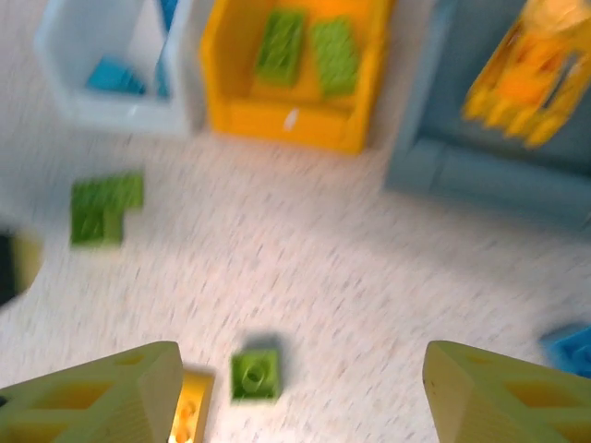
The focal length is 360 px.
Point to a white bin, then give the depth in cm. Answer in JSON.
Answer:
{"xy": [120, 115], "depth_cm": 29.2}

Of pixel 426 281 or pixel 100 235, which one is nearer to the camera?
pixel 426 281

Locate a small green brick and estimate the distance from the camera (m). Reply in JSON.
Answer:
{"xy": [254, 374], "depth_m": 0.244}

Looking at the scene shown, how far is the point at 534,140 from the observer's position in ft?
0.86

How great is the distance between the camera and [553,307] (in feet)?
0.81

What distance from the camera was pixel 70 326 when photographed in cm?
29.3

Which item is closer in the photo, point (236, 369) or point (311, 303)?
point (236, 369)

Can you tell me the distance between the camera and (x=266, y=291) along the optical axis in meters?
0.28

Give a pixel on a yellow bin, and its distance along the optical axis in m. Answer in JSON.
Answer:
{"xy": [277, 125], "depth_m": 0.270}

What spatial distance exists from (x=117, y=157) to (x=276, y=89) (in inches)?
6.14

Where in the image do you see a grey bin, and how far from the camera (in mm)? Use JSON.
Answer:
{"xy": [462, 175], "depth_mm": 221}

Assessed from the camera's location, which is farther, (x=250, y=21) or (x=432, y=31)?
(x=250, y=21)

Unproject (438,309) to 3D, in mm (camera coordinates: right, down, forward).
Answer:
(101, 60, 256)

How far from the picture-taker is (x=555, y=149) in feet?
0.88

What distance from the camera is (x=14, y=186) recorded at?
0.33m

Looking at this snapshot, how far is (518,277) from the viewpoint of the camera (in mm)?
254

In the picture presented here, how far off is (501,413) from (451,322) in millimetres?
210

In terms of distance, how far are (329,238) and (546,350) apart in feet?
0.53

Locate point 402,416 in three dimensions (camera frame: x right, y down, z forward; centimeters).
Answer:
(7.1, 13.0, 24.3)

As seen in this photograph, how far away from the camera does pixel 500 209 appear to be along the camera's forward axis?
0.742 ft
